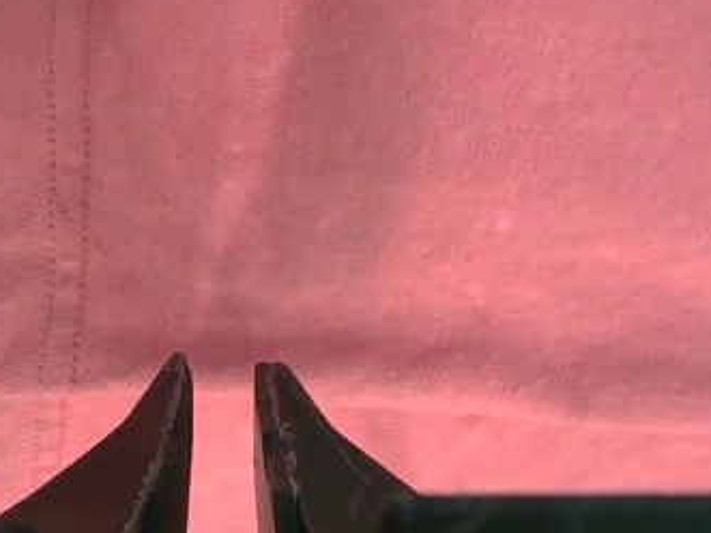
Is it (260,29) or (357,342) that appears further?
(357,342)

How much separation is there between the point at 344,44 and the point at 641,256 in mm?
72

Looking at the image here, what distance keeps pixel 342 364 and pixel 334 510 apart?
0.313ft

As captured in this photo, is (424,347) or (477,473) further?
(477,473)

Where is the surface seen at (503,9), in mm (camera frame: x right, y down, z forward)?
(24, -43, 145)

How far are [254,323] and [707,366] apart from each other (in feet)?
0.318

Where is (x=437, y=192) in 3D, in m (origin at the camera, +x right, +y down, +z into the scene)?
(0.015, -0.014, 0.160)

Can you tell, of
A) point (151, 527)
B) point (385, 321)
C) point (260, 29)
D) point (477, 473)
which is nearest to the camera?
point (151, 527)

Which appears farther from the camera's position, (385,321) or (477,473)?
(477,473)

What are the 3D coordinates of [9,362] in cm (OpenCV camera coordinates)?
(-6.8, 1.9, 15.9)

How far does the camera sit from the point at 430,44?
0.146 metres

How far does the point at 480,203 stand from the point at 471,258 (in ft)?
0.039

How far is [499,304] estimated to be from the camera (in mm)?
173

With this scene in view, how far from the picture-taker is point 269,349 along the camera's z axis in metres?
0.173

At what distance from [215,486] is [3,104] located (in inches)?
4.09

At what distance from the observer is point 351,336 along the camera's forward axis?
0.173m

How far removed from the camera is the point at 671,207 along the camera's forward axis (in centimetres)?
16.6

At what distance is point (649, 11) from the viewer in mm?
148

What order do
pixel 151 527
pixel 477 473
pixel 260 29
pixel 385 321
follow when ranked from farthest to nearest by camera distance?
pixel 477 473, pixel 385 321, pixel 260 29, pixel 151 527

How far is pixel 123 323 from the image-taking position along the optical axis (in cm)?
16.5

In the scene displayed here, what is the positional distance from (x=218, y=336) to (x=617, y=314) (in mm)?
81

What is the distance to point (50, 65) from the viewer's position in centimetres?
13.8

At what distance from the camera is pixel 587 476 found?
0.696 ft
